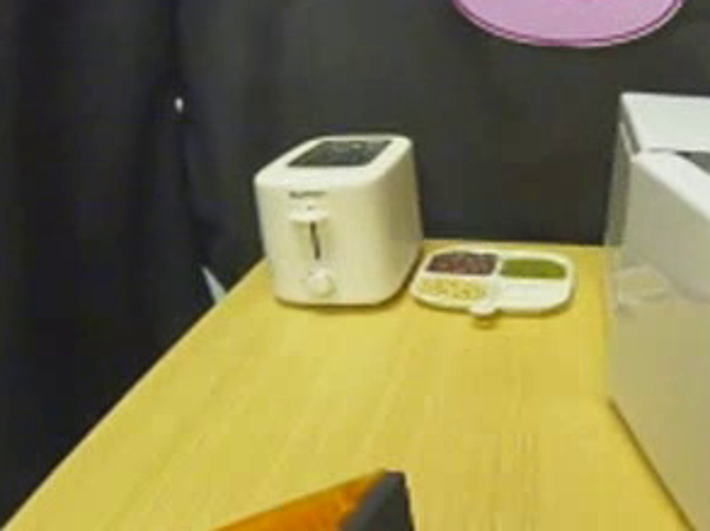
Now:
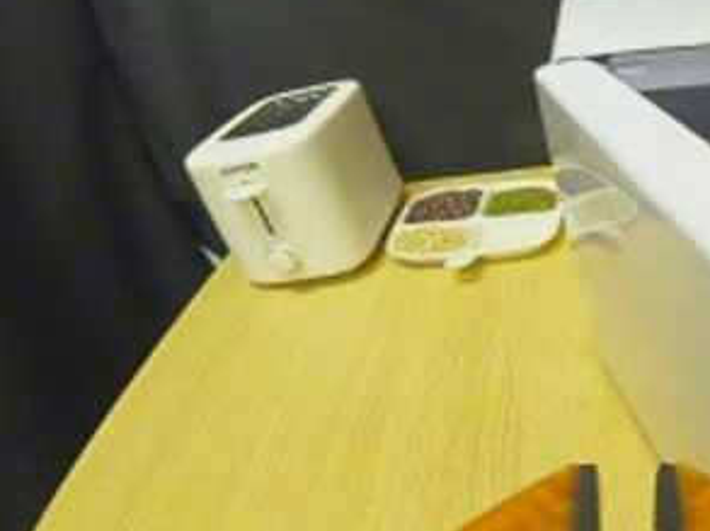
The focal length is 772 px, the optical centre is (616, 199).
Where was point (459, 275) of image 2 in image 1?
[478, 321]
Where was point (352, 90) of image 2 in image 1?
[405, 147]
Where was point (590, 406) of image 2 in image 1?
[599, 440]
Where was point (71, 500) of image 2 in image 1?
[88, 458]
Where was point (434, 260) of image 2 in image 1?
[457, 306]
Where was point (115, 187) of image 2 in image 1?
[146, 196]
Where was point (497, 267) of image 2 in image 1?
[513, 320]
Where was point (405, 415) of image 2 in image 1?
[431, 429]
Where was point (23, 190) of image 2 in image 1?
[70, 169]
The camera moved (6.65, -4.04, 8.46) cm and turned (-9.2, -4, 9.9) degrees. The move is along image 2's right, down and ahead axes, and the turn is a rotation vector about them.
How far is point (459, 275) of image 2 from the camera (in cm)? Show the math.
Same point in image 1: (478, 321)
Lens distortion: too large to triangulate
Estimated depth ≈ 63.1 cm
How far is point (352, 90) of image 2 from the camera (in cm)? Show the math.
Same point in image 1: (405, 147)
Lens distortion: too large to triangulate
Estimated depth ≈ 69.2 cm
